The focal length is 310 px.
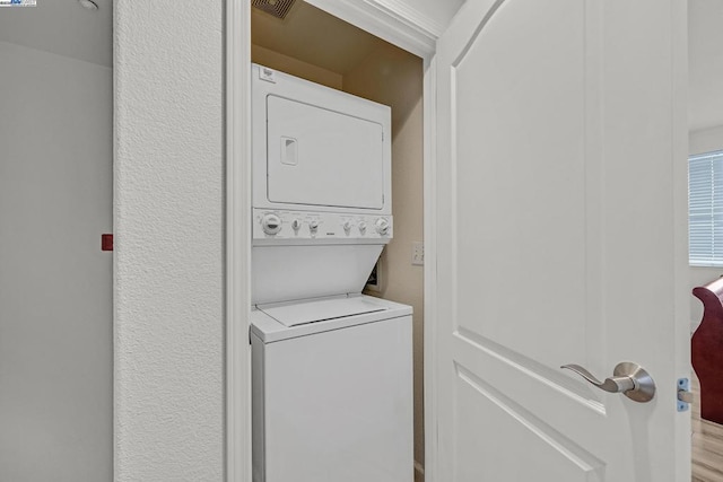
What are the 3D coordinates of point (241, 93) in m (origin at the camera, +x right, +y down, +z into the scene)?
(-0.33, -0.41, 0.84)

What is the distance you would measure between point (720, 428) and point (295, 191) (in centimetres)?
323

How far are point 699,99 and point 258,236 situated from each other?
4549 millimetres

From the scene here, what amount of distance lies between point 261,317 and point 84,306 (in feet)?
3.19

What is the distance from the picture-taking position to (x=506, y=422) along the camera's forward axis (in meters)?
0.94

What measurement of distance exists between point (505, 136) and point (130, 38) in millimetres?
1003

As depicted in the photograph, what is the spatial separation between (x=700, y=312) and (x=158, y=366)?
220 inches

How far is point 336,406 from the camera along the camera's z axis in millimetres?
1175

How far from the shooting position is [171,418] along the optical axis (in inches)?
29.4

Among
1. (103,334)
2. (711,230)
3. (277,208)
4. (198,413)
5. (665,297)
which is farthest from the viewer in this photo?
(711,230)

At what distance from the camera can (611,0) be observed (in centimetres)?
64

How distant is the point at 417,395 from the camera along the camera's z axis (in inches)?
65.3

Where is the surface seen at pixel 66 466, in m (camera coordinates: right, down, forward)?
(-1.36, 1.04, 1.41)

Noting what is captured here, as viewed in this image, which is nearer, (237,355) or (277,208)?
(237,355)

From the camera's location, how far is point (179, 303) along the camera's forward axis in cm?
76

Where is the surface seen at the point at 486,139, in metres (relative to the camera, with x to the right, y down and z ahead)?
(0.41, -0.34, 1.01)

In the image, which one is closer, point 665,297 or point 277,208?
point 665,297

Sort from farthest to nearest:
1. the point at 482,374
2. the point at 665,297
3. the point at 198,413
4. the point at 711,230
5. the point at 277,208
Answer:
the point at 711,230, the point at 277,208, the point at 482,374, the point at 198,413, the point at 665,297

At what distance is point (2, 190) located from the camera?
51.5 inches

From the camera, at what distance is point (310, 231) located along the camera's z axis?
1304mm

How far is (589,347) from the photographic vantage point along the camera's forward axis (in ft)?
2.29

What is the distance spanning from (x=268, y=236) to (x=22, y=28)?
1367 millimetres

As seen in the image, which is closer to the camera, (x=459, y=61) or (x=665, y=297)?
(x=665, y=297)
